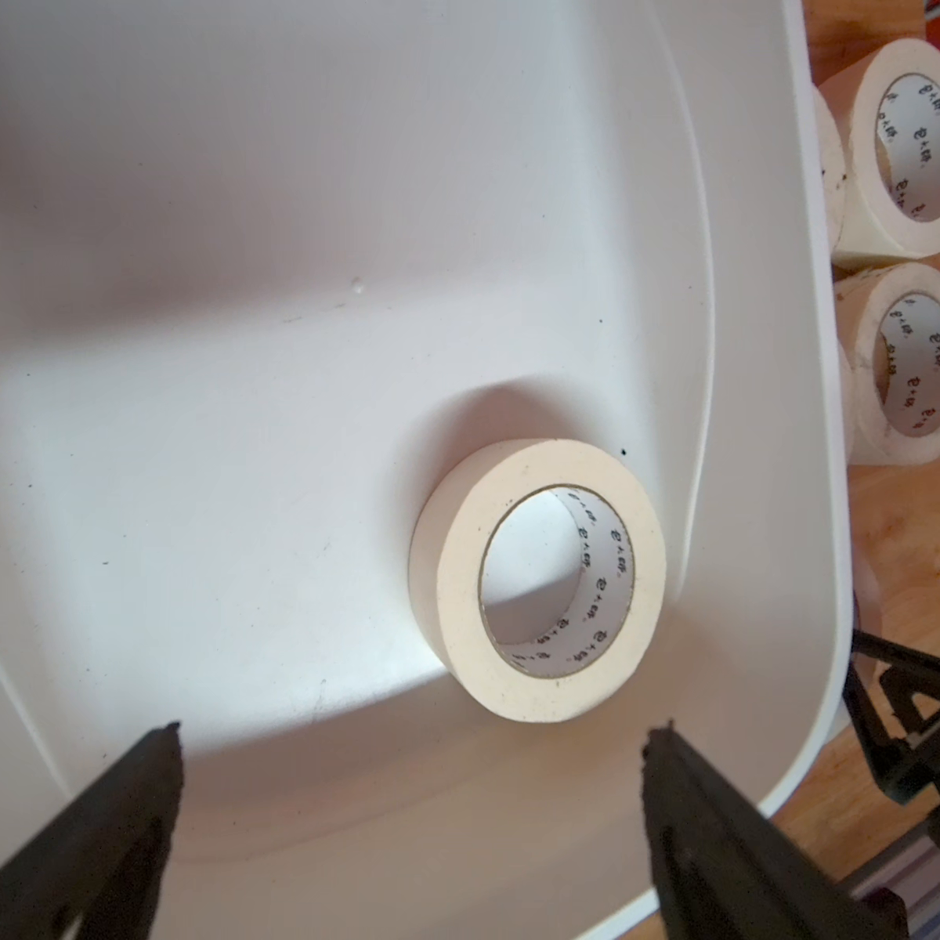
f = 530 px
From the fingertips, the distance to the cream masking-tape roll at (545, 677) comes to 6.1 inches.
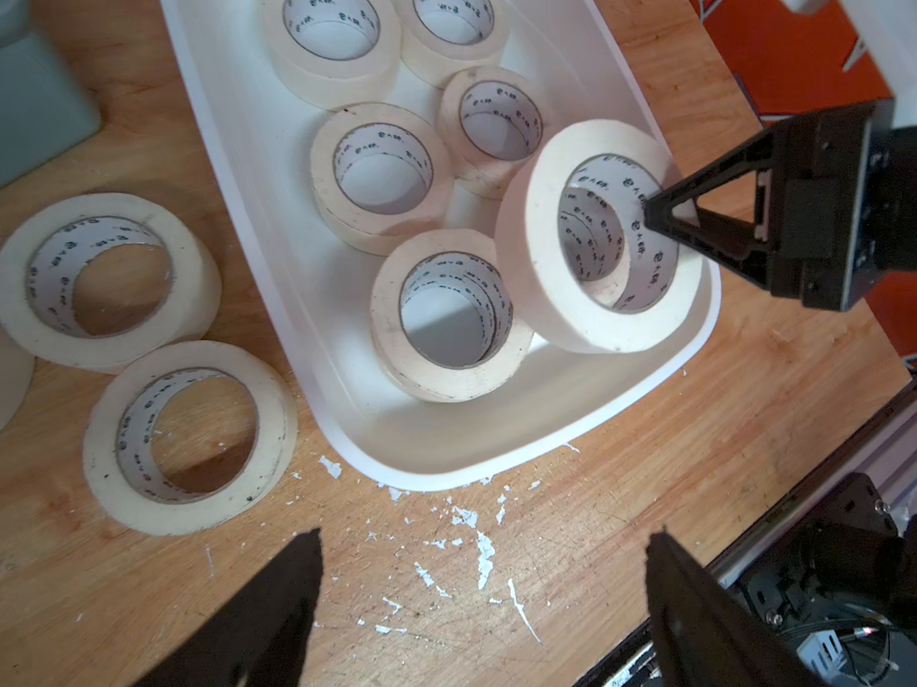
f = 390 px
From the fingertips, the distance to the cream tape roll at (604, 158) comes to 8.1 inches.
